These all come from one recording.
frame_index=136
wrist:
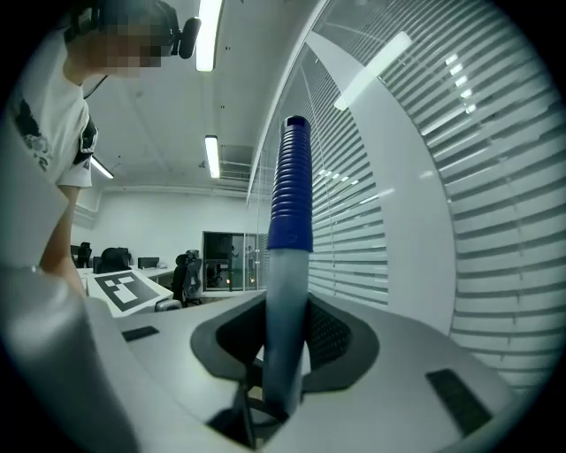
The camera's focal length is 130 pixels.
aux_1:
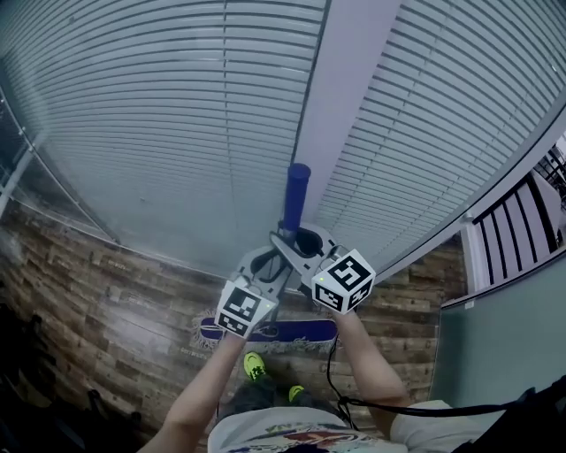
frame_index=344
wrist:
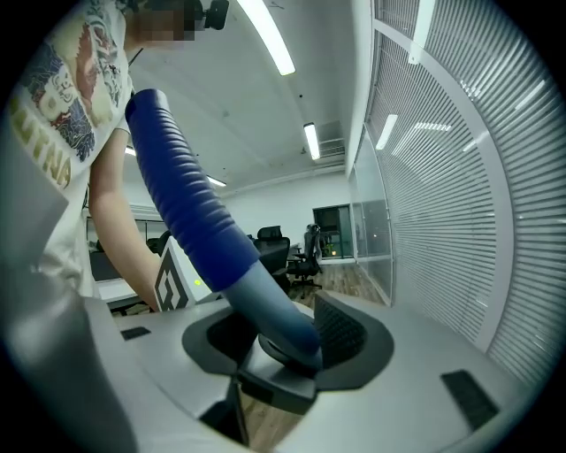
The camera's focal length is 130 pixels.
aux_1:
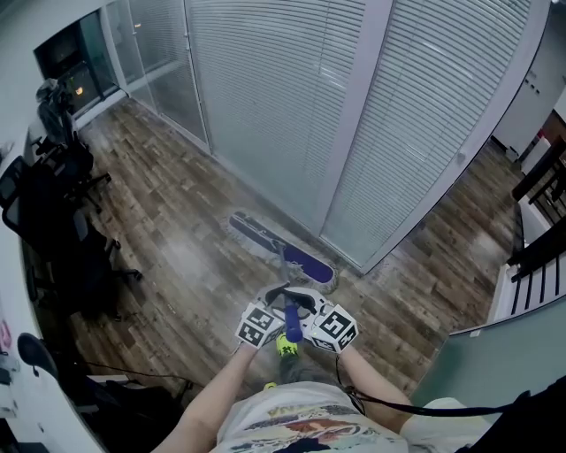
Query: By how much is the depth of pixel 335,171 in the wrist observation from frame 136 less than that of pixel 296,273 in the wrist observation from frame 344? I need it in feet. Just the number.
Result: 6.2
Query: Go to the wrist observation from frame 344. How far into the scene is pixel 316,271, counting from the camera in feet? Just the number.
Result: 7.2
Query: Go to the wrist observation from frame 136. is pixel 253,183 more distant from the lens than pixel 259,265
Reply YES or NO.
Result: YES
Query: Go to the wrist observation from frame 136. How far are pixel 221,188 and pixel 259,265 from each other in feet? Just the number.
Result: 10.6
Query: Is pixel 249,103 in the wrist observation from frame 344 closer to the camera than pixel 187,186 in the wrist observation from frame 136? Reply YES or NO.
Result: YES
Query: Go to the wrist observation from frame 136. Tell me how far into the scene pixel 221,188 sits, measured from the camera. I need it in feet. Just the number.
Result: 11.7
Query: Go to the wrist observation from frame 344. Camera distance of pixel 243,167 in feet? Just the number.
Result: 13.9
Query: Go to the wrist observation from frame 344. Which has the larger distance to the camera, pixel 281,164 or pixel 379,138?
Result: pixel 281,164
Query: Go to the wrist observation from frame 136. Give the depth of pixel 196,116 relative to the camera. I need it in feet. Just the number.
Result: 6.1
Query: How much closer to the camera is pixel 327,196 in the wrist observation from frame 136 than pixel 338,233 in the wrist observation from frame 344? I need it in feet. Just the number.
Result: 12.7
